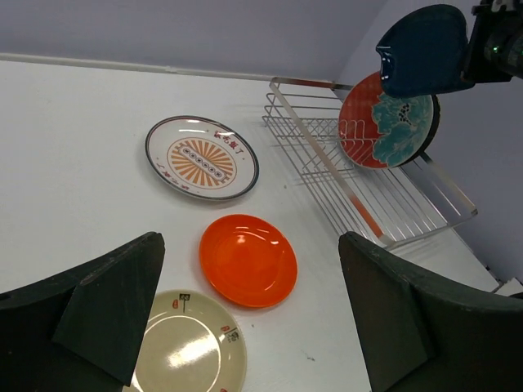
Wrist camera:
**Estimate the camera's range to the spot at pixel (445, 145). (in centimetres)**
80.4 centimetres

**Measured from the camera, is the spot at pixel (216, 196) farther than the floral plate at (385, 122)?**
Nope

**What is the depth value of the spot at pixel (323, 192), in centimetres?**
65.1 centimetres

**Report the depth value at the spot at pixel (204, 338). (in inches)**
15.0 inches

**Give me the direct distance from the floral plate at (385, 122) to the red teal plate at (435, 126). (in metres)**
0.104 metres

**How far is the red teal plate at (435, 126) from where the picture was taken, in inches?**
24.7 inches

